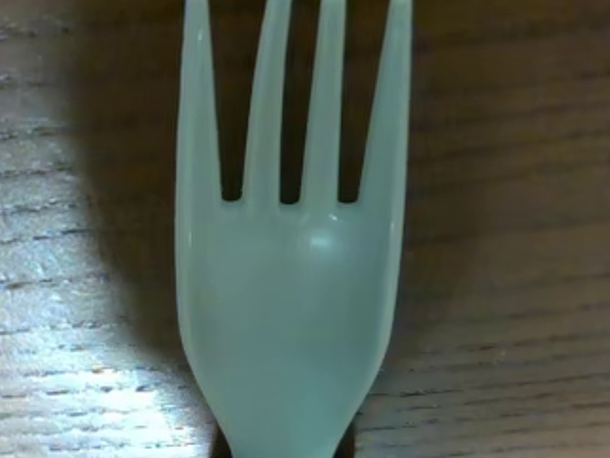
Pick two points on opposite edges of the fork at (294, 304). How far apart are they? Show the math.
True size ~ 2.6 cm
Opposite edges: (178, 300), (392, 309)
Apparent size = sqrt((392 - 178)**2 + (309 - 300)**2) = 214 px
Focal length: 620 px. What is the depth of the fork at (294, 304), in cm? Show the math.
Depth = focal length * true size / apparent size = 620 * 2.6 / 214 = 7.5 cm
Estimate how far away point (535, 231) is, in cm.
7.3
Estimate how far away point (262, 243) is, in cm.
7.0
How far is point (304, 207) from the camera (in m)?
0.068
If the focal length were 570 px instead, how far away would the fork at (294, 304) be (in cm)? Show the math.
Depth = focal length * true size / apparent size = 570 * 2.6 / 214 = 6.9 cm
